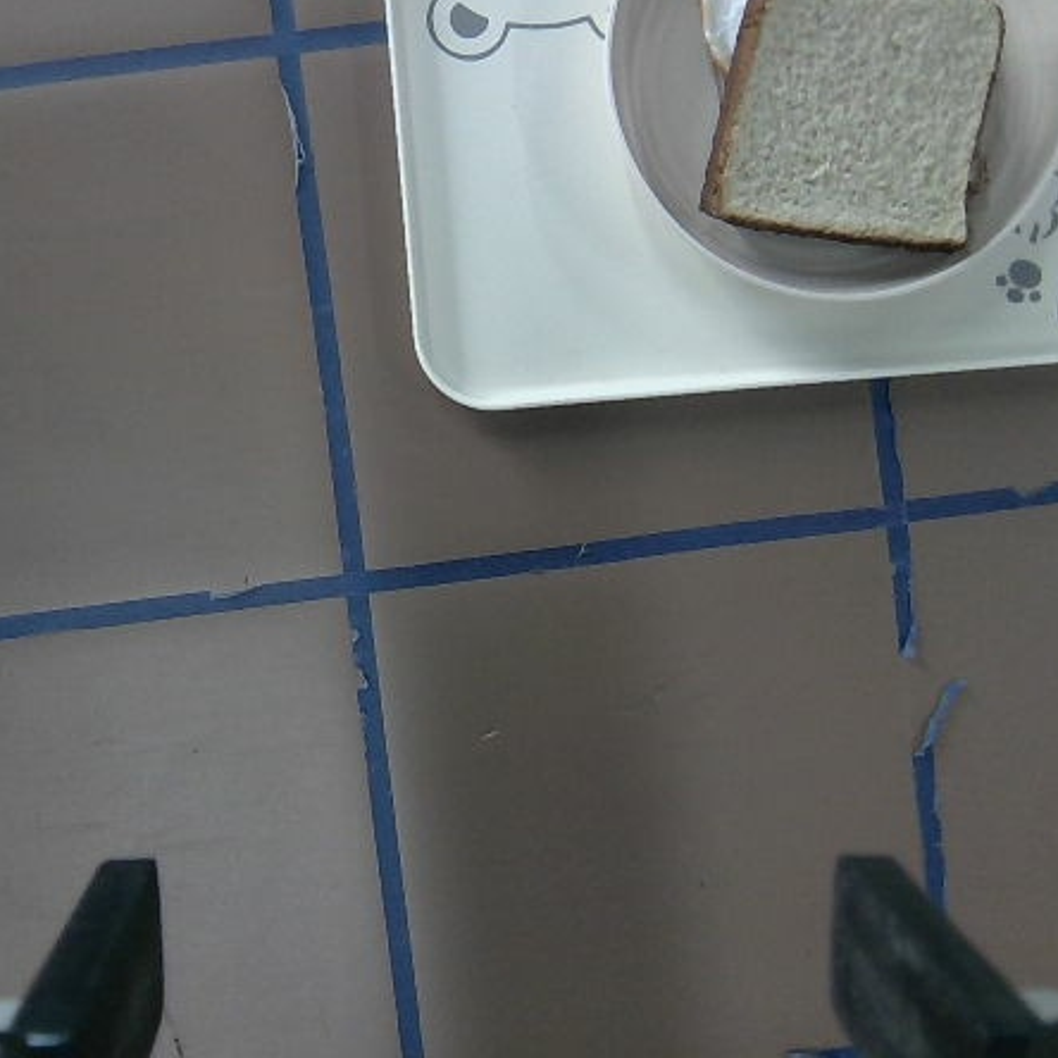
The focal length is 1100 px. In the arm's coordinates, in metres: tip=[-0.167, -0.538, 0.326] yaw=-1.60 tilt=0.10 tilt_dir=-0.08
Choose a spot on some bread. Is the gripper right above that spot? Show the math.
Bread: pixel (861, 79)
Spot straight below the gripper: (427, 616)
Error right in the image ≈ 0.175 m
Error up in the image ≈ 0.219 m
Image right, in the arm's axes = (cos(yaw), sin(yaw)) = (cos(-1.60), sin(-1.60)) = (-0.029, -1.000)
Image up, in the arm's axes = (-sin(yaw), cos(yaw)) = (1.000, -0.029)
Move = error right · image right + error up · image up = 0.175 · (-0.029, -1.000) + 0.219 · (1.000, -0.029) = (0.214, -0.181) m
Target = tip + move = (-0.167, -0.538) + (0.214, -0.181) = (0.047, -0.719) m
Length of the move = √(0.214² + (-0.181)²) = 0.280 m
Lined up (within 0.02 m)? 0.280 ≥ 0.02, so no
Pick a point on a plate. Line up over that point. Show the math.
Plate: pixel (656, 79)
Spot straight below the gripper: (427, 616)
Error right in the image ≈ 0.101 m
Error up in the image ≈ 0.234 m
Image right, in the arm's axes = (cos(yaw), sin(yaw)) = (cos(-1.60), sin(-1.60)) = (-0.029, -1.000)
Image up, in the arm's axes = (-sin(yaw), cos(yaw)) = (1.000, -0.029)
Move = error right · image right + error up · image up = 0.101 · (-0.029, -1.000) + 0.234 · (1.000, -0.029) = (0.231, -0.108) m
Target = tip + move = (-0.167, -0.538) + (0.231, -0.108) = (0.064, -0.646) m
Length of the move = √(0.231² + (-0.108)²) = 0.255 m
Lined up to begin with (within 0.02 m)? 0.255 ≥ 0.02, so no
